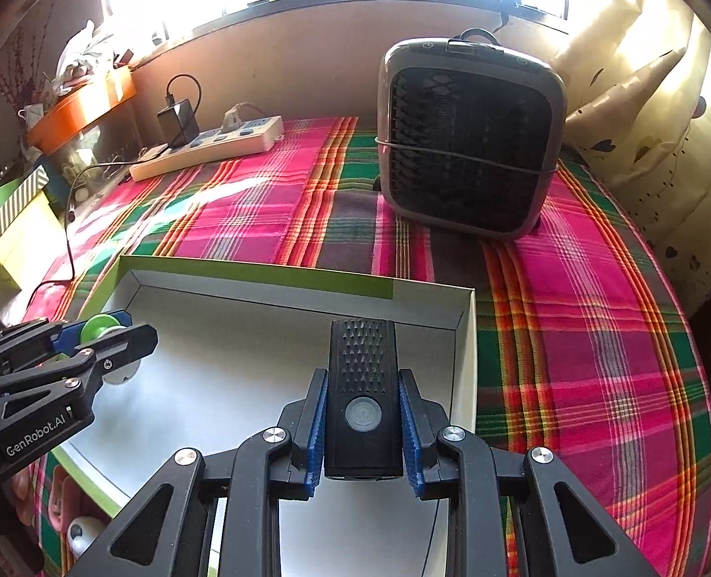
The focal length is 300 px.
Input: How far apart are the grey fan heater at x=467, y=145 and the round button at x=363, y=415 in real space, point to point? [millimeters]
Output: About 151 millimeters
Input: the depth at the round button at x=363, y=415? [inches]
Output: About 3.8 inches
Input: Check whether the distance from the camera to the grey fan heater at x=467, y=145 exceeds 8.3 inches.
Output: No
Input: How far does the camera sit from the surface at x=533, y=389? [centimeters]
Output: About 12.9 centimeters
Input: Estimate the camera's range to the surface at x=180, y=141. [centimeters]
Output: About 33.4 centimeters
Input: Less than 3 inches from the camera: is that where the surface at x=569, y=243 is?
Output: No
